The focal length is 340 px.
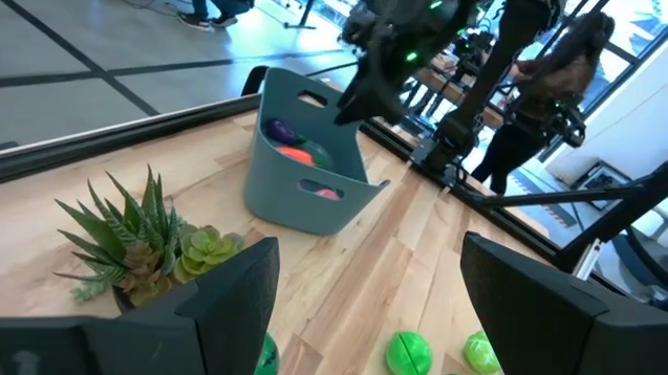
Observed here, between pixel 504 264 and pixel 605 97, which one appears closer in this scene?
pixel 504 264

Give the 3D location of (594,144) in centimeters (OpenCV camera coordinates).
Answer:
(308.0, -51.5, 396.3)

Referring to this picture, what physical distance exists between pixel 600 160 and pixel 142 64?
4.806 metres

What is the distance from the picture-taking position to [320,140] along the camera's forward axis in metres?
0.659

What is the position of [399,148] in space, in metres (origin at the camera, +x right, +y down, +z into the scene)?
(0.160, -0.096, 0.837)

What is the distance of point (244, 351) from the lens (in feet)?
0.258

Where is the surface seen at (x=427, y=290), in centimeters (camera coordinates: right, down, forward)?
(14.1, 15.6, 50.9)

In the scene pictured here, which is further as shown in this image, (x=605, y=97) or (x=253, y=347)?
(x=605, y=97)

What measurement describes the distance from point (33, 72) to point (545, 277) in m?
2.373

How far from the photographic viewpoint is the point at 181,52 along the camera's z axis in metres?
2.687

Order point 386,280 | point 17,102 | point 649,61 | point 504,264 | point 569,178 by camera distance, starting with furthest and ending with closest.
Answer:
point 569,178
point 649,61
point 17,102
point 386,280
point 504,264

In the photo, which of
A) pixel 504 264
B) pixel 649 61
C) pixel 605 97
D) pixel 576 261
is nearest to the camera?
pixel 504 264

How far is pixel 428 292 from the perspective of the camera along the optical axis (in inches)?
19.92

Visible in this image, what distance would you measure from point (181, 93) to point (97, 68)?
472mm

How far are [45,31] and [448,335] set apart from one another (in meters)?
2.727

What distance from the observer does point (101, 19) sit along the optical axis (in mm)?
2491

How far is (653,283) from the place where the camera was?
2.183 meters

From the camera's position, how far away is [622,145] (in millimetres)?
3809

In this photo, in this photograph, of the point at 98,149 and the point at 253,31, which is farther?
the point at 253,31

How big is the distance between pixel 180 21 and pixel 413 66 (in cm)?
342.0

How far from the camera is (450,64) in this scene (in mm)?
2094

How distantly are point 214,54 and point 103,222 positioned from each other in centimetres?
304.7

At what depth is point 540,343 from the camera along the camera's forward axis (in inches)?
2.72
